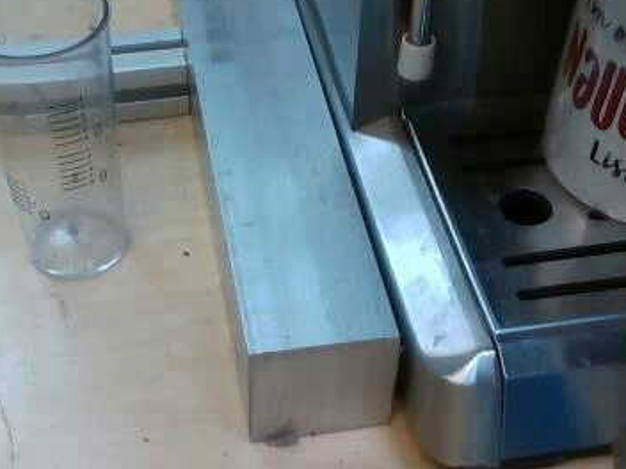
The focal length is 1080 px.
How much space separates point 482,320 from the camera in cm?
35.2

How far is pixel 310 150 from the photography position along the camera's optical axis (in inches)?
16.38

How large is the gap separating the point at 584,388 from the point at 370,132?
0.131 metres

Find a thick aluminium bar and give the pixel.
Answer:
(267,155)

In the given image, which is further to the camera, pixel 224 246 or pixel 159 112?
pixel 159 112

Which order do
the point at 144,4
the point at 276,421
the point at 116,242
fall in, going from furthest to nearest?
the point at 144,4, the point at 116,242, the point at 276,421

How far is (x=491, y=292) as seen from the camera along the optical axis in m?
0.359

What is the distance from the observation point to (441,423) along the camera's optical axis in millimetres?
355

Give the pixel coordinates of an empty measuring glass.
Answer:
[43,119]

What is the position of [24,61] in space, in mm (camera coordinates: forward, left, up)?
(351, 94, 57)

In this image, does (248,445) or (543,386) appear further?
(248,445)

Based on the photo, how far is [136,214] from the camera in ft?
1.513

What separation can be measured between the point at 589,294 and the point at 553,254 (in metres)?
0.021

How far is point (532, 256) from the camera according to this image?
373 millimetres

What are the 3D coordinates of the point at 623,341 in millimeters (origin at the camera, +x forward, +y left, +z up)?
(350, -99, -35)

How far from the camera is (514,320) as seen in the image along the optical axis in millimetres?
351

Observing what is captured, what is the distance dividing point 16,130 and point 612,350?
21.3 centimetres

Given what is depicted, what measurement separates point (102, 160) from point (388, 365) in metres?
0.131

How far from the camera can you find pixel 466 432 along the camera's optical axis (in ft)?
1.157
